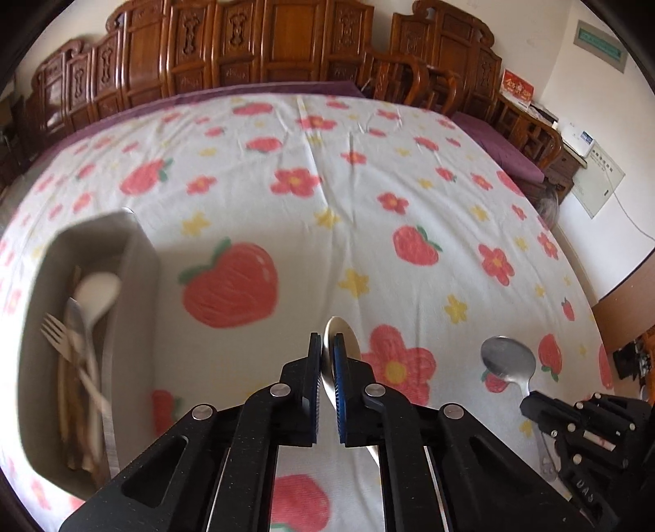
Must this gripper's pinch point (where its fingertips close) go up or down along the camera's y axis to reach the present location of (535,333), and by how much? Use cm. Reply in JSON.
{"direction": "down", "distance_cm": 2.4}

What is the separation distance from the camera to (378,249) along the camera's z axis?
0.224 metres

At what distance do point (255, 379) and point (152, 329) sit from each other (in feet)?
0.289

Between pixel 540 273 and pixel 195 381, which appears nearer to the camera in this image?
pixel 195 381

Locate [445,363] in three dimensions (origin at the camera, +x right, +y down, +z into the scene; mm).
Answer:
(91, 66, 172)

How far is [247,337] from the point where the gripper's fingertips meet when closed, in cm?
6.6

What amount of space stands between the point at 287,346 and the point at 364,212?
0.507 ft

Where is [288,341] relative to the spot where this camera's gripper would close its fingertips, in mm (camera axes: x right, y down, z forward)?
(-26, 9, 38)

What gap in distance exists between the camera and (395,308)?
19.3cm

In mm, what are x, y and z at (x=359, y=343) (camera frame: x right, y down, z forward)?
(23, 46, 174)

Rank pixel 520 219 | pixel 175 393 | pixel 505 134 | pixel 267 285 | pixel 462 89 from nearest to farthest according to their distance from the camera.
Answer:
pixel 175 393 < pixel 267 285 < pixel 520 219 < pixel 462 89 < pixel 505 134

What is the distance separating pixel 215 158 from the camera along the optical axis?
0.278 meters

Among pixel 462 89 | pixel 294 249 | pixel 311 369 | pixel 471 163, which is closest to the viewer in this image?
pixel 311 369

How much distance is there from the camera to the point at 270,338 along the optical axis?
16.8cm

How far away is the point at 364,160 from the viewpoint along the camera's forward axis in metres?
0.307

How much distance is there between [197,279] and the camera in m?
0.184

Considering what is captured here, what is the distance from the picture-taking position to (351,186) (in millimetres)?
270

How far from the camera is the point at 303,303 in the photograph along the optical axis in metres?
0.186

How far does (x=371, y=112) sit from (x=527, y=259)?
0.397 m

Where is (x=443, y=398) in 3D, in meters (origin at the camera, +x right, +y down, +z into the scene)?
(0.086, 0.088, 0.157)

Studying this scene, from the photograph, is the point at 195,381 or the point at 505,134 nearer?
the point at 195,381

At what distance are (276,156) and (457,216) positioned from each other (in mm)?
236

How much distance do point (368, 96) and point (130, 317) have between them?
3.489 feet

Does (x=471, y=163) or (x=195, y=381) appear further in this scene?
(x=471, y=163)

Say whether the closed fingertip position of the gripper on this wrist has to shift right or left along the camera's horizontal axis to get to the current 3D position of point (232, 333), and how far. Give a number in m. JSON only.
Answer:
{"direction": "left", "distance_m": 0.066}

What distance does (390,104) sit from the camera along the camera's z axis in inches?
19.24

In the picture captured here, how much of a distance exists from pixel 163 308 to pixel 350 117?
1.413 feet
